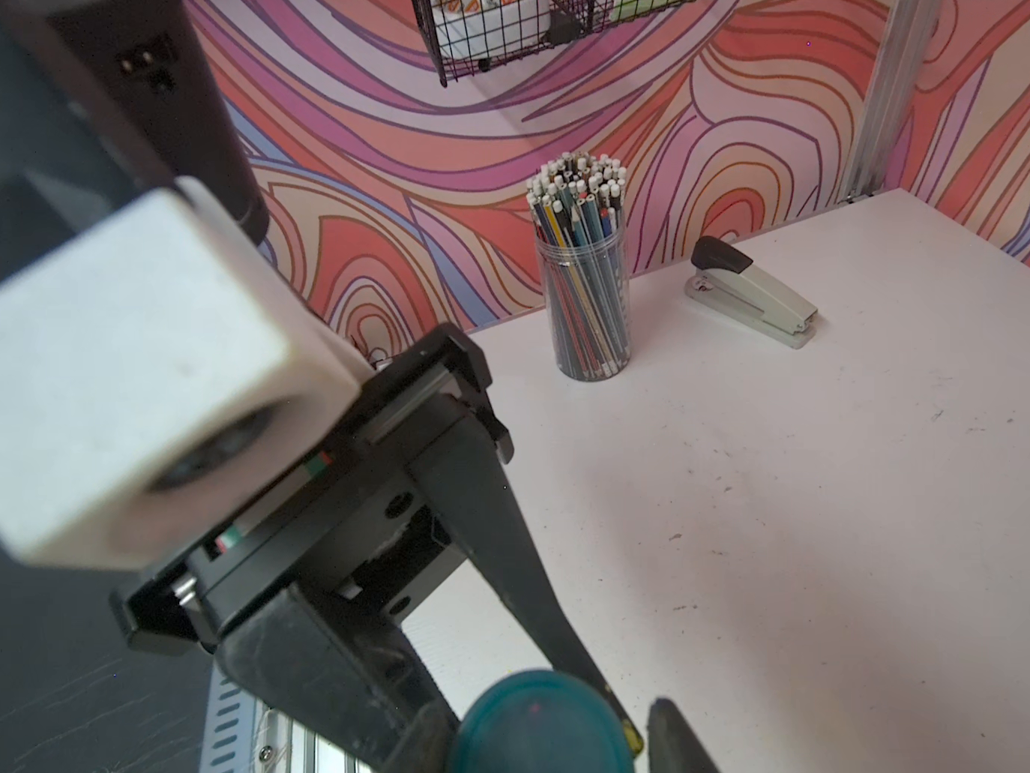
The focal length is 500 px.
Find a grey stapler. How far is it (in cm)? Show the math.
Position in the image: (727, 284)
Edges: (692, 262), (813, 322)
Apparent size = √((813 - 692)² + (322 - 262)²) = 135 px
Physical size ≈ 14.4 cm
Depth = focal length · physical size / apparent size = 500 · 14.4 / 135 = 53.3 cm
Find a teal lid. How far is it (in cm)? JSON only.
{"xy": [542, 765], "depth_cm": 8.9}
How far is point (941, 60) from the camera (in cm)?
56.4
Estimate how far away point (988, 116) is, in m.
0.536
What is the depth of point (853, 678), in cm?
33.5
